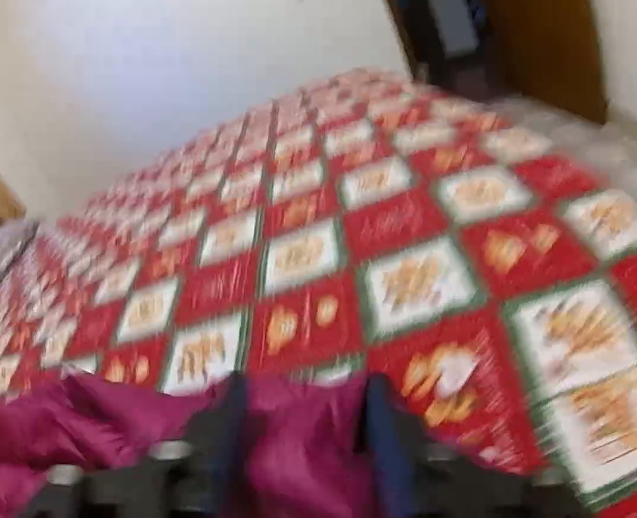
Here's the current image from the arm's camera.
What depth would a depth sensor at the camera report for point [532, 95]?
193.8 cm
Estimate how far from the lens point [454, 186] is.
35.9 cm
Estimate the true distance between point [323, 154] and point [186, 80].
158.7 cm
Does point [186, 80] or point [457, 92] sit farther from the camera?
Point [457, 92]
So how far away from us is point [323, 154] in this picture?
56.1 cm
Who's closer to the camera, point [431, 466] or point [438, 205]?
Point [431, 466]
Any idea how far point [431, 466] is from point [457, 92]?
299.8 cm
